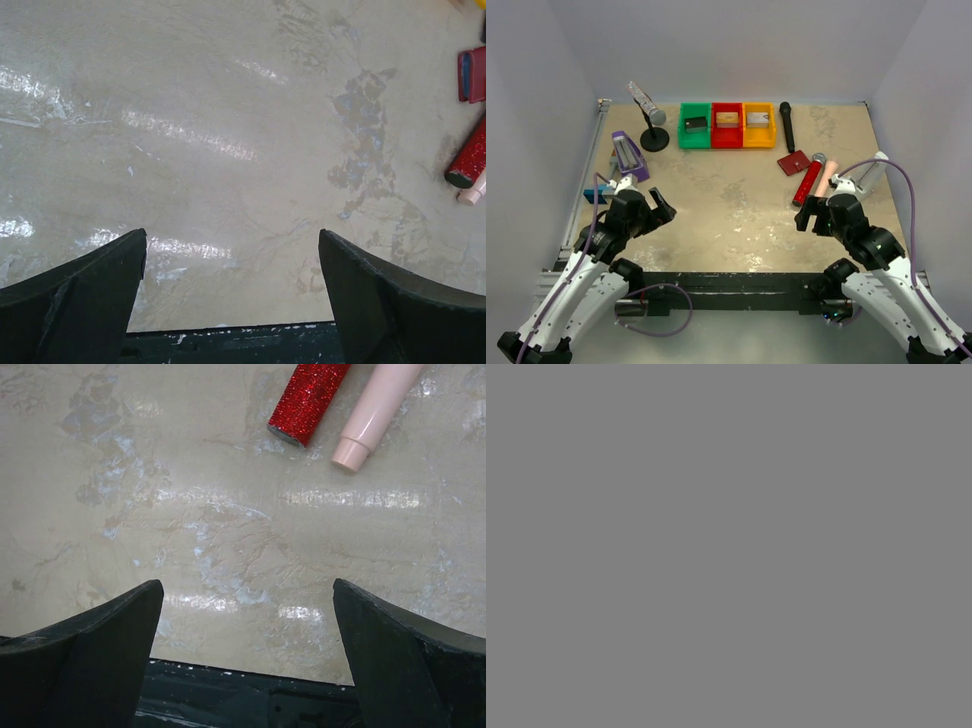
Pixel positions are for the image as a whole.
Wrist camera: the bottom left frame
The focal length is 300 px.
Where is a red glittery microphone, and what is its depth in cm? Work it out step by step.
Pixel: (308, 398)
Opposite edges: (287, 386), (327, 407)
Apparent span = √((327 − 287)² + (407 − 386)²) = 45 px
Real span ≈ 3.8 cm
Depth = focal length × real span / apparent span = 300 × 3.8 / 45 = 25.3 cm
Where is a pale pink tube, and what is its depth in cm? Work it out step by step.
Pixel: (376, 414)
Opposite edges: (358, 401), (391, 421)
Apparent span = √((391 − 358)² + (421 − 401)²) = 39 px
Real span ≈ 3.0 cm
Depth = focal length × real span / apparent span = 300 × 3.0 / 39 = 23.1 cm
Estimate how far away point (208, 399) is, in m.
0.295
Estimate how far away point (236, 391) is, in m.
0.286
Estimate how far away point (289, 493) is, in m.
0.281
